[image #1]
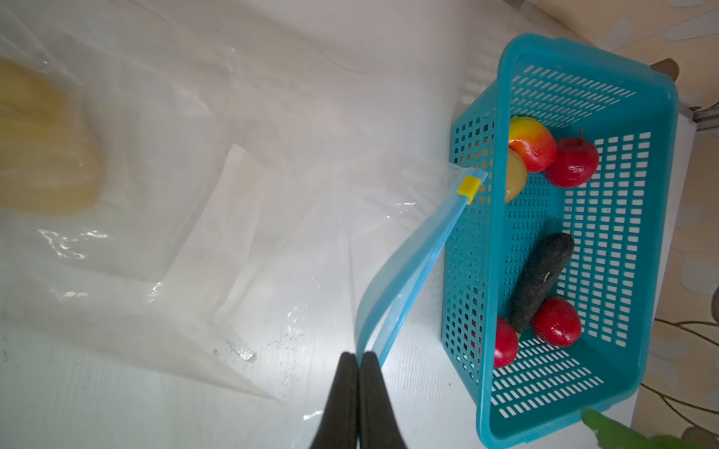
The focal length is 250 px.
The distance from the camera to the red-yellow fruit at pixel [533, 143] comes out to thirty centimetres.
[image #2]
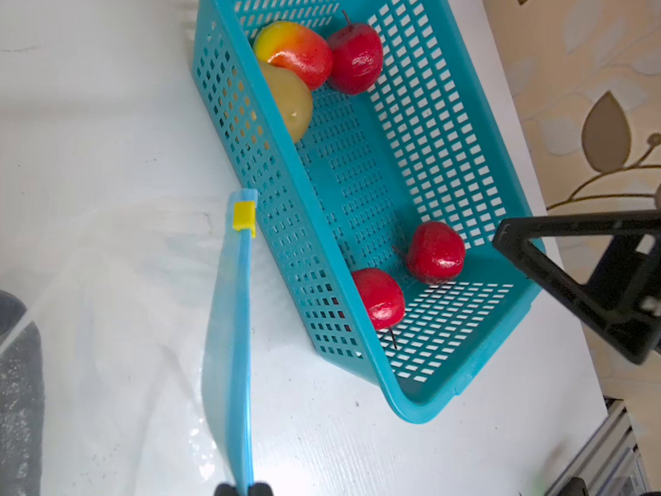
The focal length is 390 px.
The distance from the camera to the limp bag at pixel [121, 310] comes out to twenty-five centimetres.
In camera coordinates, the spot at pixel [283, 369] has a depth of thirty-three centimetres.
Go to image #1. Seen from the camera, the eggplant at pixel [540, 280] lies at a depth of thirty-four centimetres.
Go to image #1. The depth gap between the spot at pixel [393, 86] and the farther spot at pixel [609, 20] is eight centimetres.
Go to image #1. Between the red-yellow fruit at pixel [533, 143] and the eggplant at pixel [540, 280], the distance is seventeen centimetres.
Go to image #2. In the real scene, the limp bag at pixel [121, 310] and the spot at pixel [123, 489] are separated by eleven centimetres, point to point.
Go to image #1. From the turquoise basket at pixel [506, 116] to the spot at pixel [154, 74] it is twenty-nine centimetres.
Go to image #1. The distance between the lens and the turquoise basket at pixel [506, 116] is twenty centimetres.
